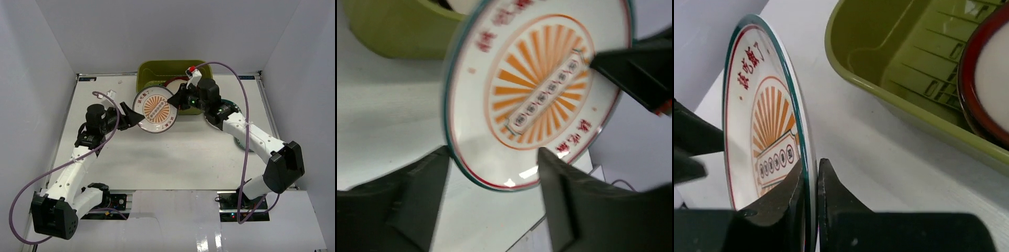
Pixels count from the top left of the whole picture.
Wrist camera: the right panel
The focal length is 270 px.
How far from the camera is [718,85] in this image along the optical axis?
650mm

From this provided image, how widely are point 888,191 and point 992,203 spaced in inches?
5.02

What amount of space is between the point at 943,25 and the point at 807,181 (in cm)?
37.8

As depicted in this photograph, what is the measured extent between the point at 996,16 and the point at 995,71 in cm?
6.5

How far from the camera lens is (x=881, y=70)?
40.7cm

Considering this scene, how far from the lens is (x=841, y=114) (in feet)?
1.51

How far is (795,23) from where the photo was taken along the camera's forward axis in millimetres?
591

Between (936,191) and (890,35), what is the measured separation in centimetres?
22.8

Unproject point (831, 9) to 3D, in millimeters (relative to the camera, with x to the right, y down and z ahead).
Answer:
(-22, -242, 555)

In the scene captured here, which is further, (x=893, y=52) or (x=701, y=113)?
(x=701, y=113)

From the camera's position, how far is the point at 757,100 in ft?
0.73

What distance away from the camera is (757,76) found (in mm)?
214

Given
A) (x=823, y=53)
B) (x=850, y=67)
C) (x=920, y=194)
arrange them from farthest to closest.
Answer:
1. (x=823, y=53)
2. (x=920, y=194)
3. (x=850, y=67)

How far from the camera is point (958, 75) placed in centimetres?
30.8

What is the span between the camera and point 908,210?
36.2 cm

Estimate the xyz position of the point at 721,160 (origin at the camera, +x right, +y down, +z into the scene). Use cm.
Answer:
(-26.1, 7.4, 55.9)

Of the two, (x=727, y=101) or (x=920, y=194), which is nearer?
(x=727, y=101)
